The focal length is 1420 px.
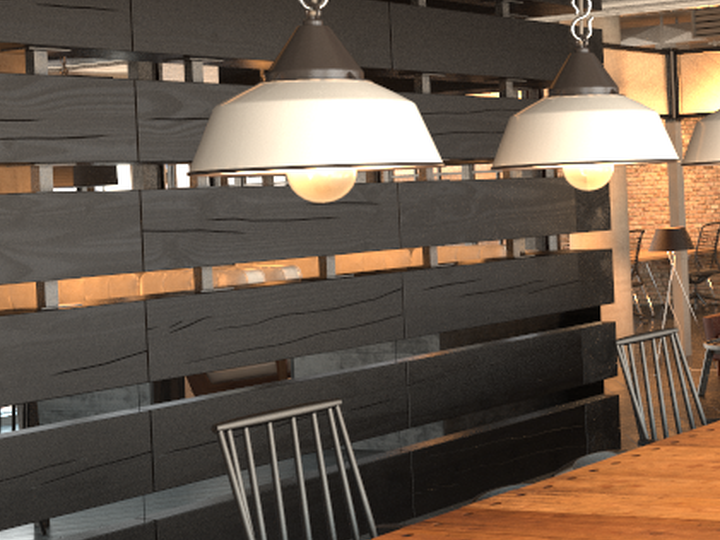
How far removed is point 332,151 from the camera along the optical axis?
2233 mm

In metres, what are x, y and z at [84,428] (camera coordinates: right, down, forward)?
(-0.83, 0.52, 5.56)

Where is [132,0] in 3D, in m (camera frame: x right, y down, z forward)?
(-0.74, -0.95, 5.67)

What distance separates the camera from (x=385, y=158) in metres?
2.25

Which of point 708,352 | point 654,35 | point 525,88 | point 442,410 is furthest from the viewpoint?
point 654,35

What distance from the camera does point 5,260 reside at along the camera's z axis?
5.37 metres

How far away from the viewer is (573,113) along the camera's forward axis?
2733 mm

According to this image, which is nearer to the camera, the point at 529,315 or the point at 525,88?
the point at 529,315

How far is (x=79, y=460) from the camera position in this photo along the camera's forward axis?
18.2 ft

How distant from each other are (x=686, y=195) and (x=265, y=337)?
505 inches

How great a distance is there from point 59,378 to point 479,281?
2027 millimetres

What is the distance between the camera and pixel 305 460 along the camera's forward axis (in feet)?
20.6

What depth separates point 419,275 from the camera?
6.65m

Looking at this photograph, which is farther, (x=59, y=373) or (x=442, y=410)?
(x=442, y=410)

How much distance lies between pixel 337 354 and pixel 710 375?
5.59 meters

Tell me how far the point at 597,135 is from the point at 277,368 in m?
3.60

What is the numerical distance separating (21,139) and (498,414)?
2.60 m

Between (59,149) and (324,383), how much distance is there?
1413 mm

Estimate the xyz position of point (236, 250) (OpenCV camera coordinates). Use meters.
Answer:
(-0.42, -0.08, 5.98)

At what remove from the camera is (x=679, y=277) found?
12.7 metres

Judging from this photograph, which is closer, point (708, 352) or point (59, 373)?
point (59, 373)

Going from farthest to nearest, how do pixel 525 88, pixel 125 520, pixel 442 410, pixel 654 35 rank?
pixel 654 35
pixel 525 88
pixel 442 410
pixel 125 520

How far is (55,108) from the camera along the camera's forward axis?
18.0 feet
